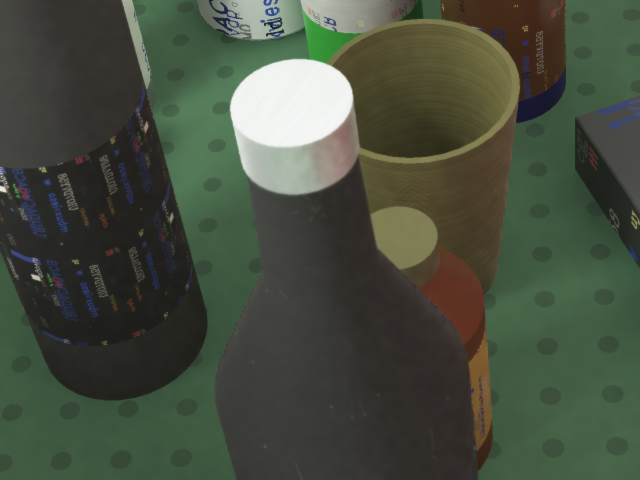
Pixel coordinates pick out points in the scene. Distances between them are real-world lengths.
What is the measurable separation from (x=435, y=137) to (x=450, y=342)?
0.874 feet

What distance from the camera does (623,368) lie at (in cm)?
70.5

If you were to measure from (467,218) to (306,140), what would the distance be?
0.964 feet

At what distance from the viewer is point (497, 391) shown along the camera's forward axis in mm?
705

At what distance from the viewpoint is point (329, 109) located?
1.311 ft

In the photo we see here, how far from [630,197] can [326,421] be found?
303 millimetres

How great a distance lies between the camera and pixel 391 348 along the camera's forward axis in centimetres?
45.2

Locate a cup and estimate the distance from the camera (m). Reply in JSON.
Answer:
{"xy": [431, 114], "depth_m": 0.726}

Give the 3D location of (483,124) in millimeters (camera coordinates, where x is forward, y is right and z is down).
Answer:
(713, 71, -50)

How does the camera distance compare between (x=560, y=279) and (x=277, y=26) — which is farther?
(x=277, y=26)

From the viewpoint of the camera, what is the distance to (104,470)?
70.2cm

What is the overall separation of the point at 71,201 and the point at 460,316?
15.3cm

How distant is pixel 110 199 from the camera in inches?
25.02

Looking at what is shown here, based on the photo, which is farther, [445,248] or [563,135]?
[563,135]

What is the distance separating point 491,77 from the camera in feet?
2.267

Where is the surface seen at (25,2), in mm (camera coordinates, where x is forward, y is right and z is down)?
(571, -102, -82)

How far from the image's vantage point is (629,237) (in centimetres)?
73.7

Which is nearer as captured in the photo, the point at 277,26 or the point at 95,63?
the point at 95,63
